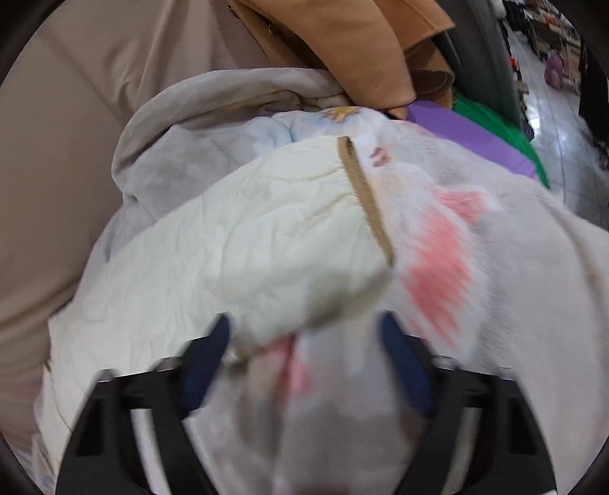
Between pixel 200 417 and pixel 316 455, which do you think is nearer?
pixel 316 455

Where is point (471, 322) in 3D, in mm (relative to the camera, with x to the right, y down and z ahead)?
(67, 26, 75)

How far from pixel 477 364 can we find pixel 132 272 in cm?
26.7

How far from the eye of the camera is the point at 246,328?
4.49 inches

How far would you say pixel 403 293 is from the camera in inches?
3.72

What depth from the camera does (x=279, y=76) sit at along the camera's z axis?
0.733 ft

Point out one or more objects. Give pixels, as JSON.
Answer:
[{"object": "orange garment", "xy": [362, 46]}]

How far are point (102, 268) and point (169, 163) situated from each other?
16.4cm

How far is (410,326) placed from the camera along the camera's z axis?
87 mm

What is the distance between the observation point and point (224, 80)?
21.0 centimetres

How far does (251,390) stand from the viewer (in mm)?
100

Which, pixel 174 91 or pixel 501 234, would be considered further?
pixel 174 91

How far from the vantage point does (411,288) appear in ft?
0.307

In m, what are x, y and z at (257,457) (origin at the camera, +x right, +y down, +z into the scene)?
(-0.022, 0.094, 0.079)

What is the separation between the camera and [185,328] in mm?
132

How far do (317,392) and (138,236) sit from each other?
218 millimetres

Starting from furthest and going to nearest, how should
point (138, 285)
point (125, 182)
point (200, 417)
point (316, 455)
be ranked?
point (125, 182)
point (138, 285)
point (200, 417)
point (316, 455)

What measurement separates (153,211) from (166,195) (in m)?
0.022
